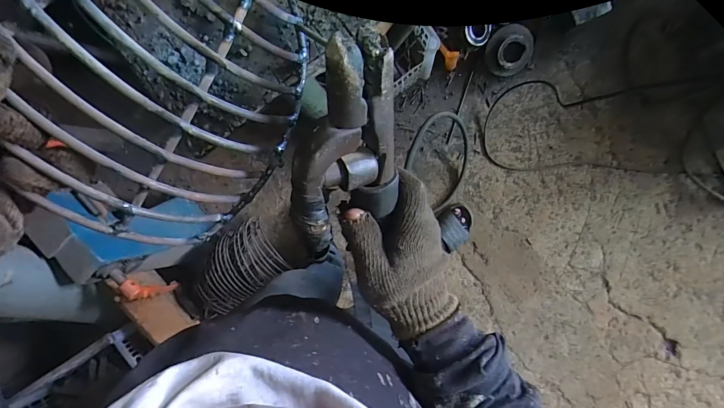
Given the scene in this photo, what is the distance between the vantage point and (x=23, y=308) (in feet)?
2.603

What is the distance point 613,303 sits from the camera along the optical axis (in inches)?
44.49

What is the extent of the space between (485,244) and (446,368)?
35.93 inches

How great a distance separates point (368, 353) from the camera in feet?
0.954

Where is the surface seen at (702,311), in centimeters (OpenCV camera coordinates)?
(102.2, 32.3, 108.5)

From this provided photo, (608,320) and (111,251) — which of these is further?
(608,320)

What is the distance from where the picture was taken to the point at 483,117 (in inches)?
43.37

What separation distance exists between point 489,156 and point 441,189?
17.7 cm

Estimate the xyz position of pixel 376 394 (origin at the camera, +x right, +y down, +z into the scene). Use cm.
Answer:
(1.0, 13.4, 25.3)

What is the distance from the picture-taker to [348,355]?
0.273 m

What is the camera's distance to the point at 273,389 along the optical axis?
7.85 inches

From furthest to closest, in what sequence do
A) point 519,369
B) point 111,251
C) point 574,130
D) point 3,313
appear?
point 519,369 → point 574,130 → point 111,251 → point 3,313

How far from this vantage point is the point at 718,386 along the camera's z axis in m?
1.157

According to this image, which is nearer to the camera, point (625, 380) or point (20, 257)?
point (20, 257)

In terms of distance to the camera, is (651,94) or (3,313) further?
(651,94)

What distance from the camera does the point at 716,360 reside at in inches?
44.28

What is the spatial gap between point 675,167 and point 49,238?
1.627 m

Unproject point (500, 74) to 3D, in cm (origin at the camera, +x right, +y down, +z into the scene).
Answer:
(40.7, -38.0, 106.4)

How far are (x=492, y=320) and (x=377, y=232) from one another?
1029mm

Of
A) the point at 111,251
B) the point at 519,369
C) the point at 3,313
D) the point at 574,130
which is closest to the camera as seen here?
the point at 3,313

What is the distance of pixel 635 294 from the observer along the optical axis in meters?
1.109

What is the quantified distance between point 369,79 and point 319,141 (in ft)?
0.155

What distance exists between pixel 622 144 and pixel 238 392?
4.020 feet
